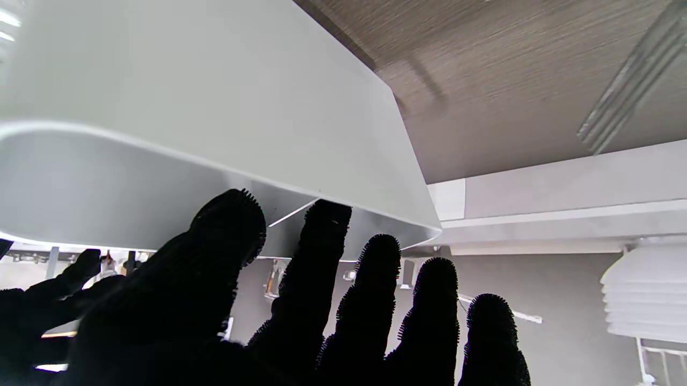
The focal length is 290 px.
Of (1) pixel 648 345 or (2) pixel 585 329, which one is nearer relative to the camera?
(1) pixel 648 345

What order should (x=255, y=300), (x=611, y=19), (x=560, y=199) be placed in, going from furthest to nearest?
(x=255, y=300) → (x=560, y=199) → (x=611, y=19)

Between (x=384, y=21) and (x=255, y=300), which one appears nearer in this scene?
(x=384, y=21)

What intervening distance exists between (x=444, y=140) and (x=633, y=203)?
7.22 inches

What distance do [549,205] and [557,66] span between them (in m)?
0.189

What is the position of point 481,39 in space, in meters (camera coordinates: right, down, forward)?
(0.079, -0.090, 0.158)

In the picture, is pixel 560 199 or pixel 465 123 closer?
pixel 465 123

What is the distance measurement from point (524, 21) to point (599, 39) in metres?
0.047

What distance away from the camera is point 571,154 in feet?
0.986

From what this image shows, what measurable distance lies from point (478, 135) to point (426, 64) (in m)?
0.120

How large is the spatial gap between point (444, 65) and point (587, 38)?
0.237ft

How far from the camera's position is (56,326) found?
26.5 centimetres

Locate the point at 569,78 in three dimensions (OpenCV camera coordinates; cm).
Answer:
(14.9, -8.1, 18.6)

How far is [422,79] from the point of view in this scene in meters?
0.194

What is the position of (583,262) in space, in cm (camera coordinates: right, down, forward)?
(23.7, 5.6, 27.7)

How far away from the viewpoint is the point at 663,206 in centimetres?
25.4

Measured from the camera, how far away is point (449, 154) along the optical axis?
1.035ft

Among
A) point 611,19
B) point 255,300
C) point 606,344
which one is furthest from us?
point 255,300

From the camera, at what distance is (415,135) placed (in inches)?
10.83

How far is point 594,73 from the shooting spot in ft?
0.592

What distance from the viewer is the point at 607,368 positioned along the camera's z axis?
0.798ft

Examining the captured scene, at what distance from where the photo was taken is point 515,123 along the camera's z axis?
0.245m

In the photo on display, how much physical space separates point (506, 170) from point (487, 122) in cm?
13.7
